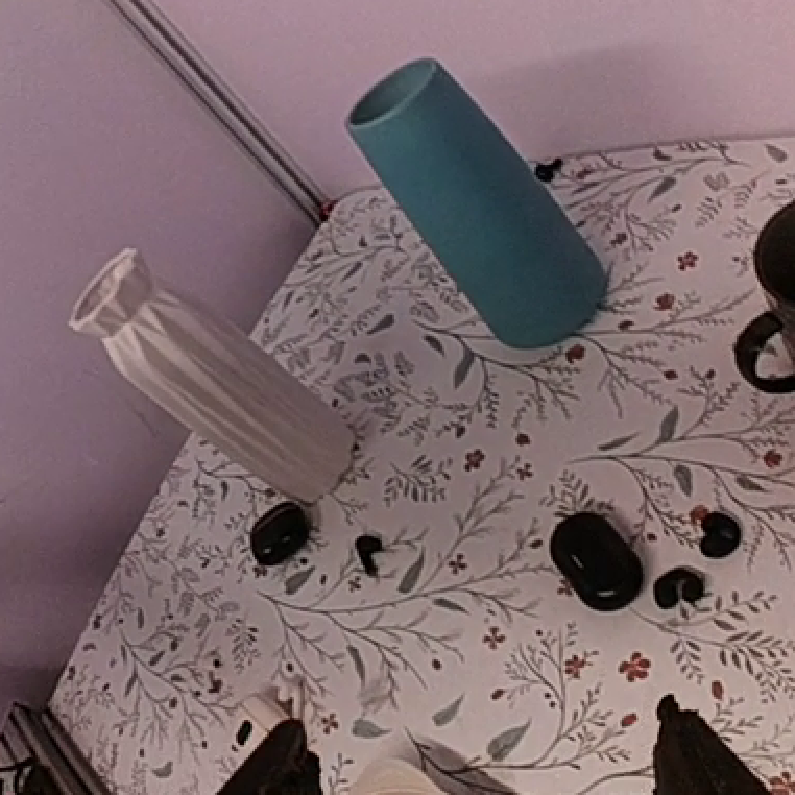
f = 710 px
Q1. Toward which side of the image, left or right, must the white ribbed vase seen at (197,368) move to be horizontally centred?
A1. Right.

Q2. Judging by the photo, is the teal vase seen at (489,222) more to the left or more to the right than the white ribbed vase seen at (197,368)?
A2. Right.

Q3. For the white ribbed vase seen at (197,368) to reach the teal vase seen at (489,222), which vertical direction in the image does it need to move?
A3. Up.

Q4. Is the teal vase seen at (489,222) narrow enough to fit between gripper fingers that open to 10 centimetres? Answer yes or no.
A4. Yes.

